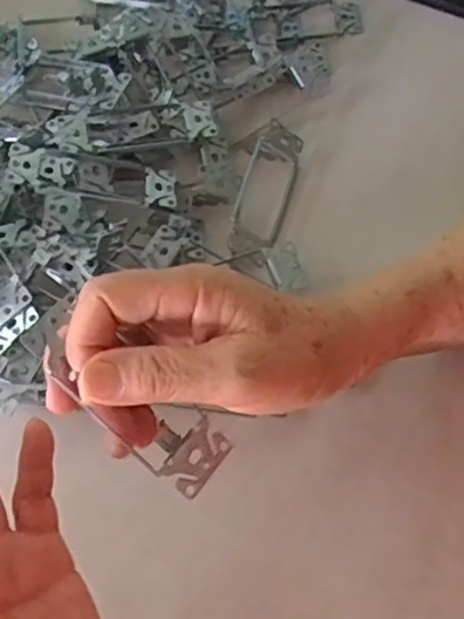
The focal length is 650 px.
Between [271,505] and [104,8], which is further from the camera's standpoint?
[104,8]

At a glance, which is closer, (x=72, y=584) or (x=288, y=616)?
(x=72, y=584)

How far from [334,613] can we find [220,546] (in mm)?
70

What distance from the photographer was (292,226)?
0.450 meters

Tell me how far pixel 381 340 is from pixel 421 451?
111mm

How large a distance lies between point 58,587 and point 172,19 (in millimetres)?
385

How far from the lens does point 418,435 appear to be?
0.398 meters

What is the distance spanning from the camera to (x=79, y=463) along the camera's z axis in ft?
1.237

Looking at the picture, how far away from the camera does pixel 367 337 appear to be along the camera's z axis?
0.315 metres

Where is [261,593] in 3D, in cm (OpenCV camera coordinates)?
(1.7, 15.5, 36.8)

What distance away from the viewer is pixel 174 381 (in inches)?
10.91

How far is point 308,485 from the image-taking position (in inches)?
15.26

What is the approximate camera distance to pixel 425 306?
0.328 metres

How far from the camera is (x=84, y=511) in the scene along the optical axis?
1.220ft

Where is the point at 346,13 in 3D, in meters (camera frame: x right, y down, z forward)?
(0.094, -0.243, 0.520)

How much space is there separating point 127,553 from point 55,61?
0.341m

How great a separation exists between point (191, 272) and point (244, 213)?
0.531 ft

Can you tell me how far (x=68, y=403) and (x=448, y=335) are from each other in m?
0.198

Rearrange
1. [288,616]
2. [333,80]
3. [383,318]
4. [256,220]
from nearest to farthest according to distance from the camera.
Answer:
1. [383,318]
2. [288,616]
3. [256,220]
4. [333,80]

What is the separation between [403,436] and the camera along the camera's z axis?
15.67 inches

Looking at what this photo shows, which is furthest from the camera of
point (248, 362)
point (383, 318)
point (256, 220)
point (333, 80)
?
point (333, 80)

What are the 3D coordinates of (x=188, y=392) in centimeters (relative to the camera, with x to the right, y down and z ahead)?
(-1.8, 3.5, 27.9)
